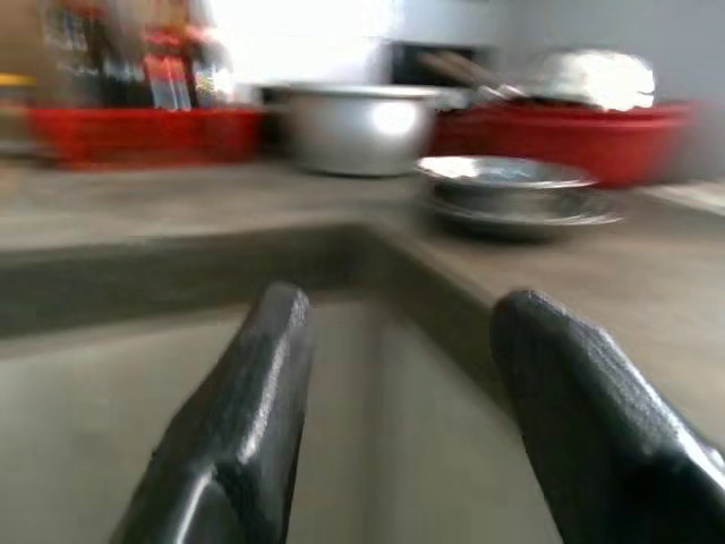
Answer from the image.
farther from lens, the point at (462, 200) or the point at (654, 316): point at (462, 200)
lens-to-point at (135, 313) distance (mm): 422
distance between the point at (654, 316) and the point at (135, 313) (mm): 413
dist the point at (342, 20) to the point at (423, 105) (mm): 422
the point at (461, 269) distance to camera (mm): 360
far object the point at (527, 436) vs the point at (342, 20): point at (342, 20)
estimated depth of the point at (423, 105) (mm): 661
distance between the point at (462, 200) and the point at (527, 436) (mm): 371
